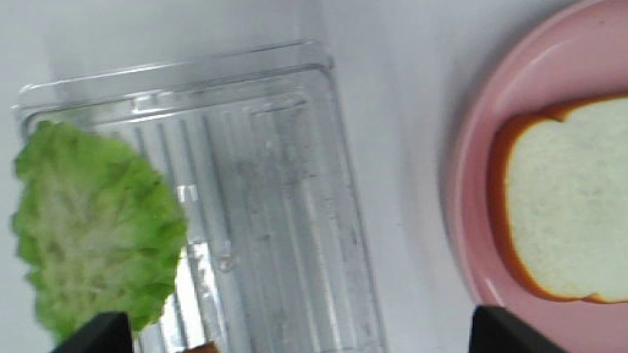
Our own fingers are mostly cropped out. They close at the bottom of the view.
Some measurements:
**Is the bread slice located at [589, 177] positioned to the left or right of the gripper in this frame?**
right

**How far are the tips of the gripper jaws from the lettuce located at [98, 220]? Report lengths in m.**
0.186

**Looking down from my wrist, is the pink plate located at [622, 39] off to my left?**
no

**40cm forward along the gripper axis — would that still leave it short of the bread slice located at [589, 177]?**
no

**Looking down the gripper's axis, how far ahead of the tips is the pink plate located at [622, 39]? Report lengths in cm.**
21.3

